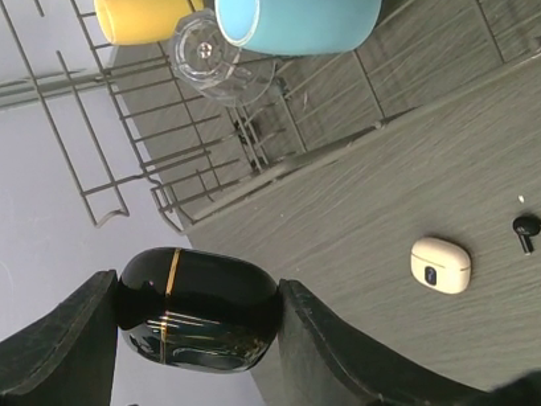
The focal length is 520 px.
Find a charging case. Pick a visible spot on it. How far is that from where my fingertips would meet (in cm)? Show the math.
Where the fingertips would meet: pixel (198, 290), depth ≈ 14.9 cm
Charging case: pixel (439, 262), depth ≈ 43.6 cm
Ahead = object depth - fingertip depth = 43.6 - 14.9 = 28.7 cm
Right of the fingertips ≈ 19.9 cm
Down from the fingertips ≈ 1.1 cm
Total distance = √(ahead² + right² + down²) = √(28.7² + 19.9² + 1.1²) = 34.9 cm
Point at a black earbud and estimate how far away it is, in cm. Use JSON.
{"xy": [525, 225], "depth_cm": 37.6}
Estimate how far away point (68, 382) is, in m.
0.09
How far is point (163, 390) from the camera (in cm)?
88.6
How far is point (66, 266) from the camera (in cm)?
89.3
